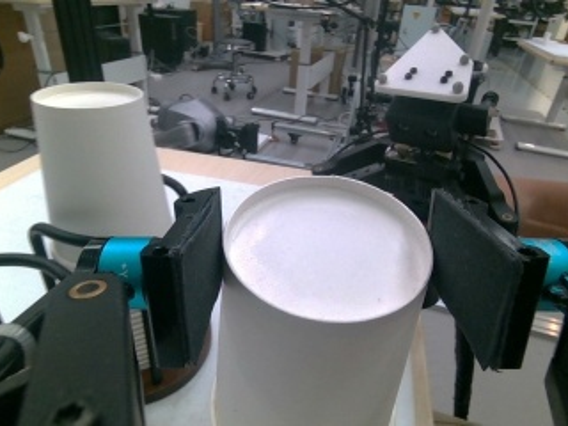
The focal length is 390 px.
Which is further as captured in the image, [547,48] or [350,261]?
[547,48]

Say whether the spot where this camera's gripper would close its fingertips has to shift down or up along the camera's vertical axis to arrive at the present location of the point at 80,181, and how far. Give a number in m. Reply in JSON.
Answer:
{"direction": "up", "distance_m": 0.023}

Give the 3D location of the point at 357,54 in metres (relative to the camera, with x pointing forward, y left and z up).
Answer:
(1.773, -0.341, 0.736)

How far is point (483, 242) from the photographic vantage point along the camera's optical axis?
7.8 cm

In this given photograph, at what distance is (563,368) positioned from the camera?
0.221ft

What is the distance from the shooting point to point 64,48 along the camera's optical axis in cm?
123.8

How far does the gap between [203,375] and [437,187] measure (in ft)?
0.70

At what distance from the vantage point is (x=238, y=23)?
452.2 cm

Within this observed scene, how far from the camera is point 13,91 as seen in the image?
220.6 centimetres

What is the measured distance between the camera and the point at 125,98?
0.21 m

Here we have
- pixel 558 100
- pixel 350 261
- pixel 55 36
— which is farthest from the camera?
pixel 558 100

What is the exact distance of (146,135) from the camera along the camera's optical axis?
217mm

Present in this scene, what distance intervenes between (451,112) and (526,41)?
3.35 metres

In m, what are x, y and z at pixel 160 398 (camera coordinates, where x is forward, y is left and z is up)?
(0.266, 0.085, -0.128)

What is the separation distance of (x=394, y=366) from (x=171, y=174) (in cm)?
52.6

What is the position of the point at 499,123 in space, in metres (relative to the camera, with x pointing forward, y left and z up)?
(3.029, -1.723, 0.716)

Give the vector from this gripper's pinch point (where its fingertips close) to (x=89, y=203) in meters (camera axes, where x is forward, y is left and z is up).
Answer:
(0.089, 0.113, 0.013)

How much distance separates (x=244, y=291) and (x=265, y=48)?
197.68 inches

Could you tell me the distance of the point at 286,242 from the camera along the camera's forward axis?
0.317ft

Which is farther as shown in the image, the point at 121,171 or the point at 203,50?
the point at 203,50

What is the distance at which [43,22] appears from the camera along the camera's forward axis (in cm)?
188.8

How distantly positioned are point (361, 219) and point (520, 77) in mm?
4953

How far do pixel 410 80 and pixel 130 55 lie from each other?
2.79 metres

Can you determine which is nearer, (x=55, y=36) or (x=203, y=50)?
(x=55, y=36)

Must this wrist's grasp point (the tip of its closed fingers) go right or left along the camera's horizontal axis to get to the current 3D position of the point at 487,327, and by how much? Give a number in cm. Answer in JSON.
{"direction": "right", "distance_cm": 2.9}

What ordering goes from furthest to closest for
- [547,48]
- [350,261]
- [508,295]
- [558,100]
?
[558,100]
[547,48]
[350,261]
[508,295]

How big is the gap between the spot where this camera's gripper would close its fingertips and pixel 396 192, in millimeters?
158
